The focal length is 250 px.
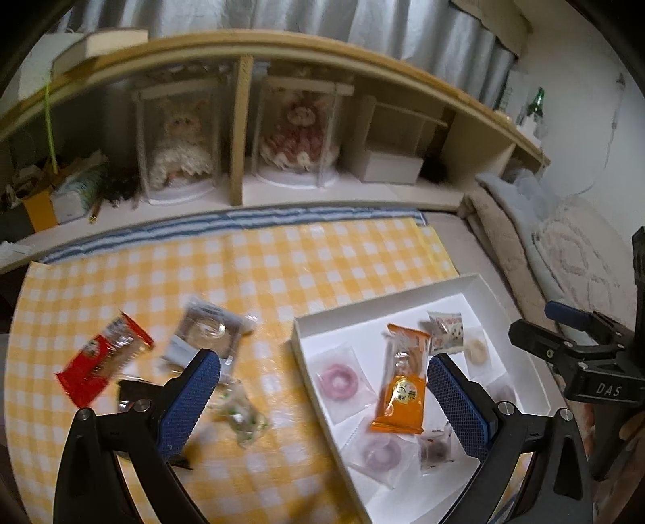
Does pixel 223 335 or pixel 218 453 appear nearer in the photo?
pixel 218 453

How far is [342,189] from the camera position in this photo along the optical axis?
43.9 cm

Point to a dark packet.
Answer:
[133,396]

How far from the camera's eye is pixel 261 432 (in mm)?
186

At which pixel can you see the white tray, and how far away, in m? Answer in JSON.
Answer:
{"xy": [475, 282], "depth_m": 0.336}

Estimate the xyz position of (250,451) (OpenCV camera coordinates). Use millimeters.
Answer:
(-61, 146, 173)

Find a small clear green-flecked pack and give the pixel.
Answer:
(241, 414)

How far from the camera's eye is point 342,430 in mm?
200

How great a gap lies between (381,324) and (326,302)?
69mm

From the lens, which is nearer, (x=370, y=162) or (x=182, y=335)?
(x=182, y=335)

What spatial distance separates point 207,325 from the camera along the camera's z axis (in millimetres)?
232

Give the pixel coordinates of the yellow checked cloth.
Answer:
[282, 275]

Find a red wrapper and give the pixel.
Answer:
(104, 362)

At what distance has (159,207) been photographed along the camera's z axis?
31.5 cm

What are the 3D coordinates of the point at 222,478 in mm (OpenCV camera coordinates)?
(-83, 166, 150)

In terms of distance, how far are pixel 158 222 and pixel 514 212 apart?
2.188 feet

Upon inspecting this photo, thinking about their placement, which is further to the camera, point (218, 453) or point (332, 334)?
point (332, 334)

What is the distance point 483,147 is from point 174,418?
809 mm

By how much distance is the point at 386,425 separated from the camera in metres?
0.206

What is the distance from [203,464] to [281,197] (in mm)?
370

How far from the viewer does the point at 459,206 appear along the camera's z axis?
54.8 centimetres

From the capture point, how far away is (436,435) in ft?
0.681
